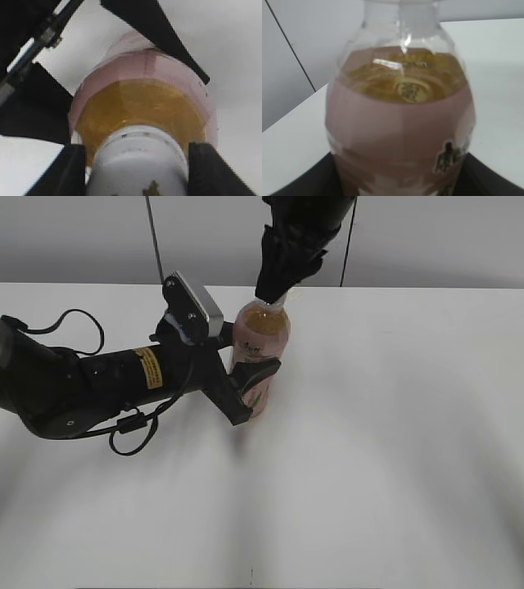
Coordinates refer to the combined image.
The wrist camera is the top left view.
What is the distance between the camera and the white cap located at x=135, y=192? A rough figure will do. 11 cm
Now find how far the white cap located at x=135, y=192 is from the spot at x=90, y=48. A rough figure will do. 22 cm
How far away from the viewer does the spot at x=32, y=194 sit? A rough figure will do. 9 cm
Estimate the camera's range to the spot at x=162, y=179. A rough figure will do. 11 cm
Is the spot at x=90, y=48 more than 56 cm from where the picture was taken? No
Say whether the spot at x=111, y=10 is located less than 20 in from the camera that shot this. Yes
